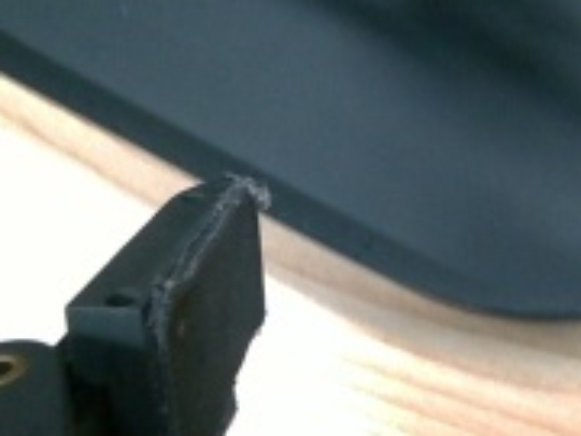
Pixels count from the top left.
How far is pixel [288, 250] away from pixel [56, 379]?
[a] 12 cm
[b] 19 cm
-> [a]
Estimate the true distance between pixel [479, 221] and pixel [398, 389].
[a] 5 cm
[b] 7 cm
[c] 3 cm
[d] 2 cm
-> [a]
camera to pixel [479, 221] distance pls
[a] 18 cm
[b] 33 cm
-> [a]
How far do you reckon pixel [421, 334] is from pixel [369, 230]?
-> 3 cm
